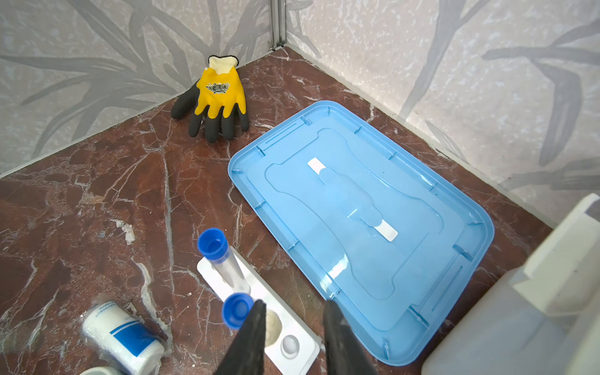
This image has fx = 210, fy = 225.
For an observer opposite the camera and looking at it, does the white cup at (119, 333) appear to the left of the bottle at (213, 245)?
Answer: No.
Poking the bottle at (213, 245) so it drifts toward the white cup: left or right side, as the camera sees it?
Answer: Right.
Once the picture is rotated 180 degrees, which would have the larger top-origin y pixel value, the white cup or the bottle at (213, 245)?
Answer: The bottle.
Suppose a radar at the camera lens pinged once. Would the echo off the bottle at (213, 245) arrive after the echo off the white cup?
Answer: No.
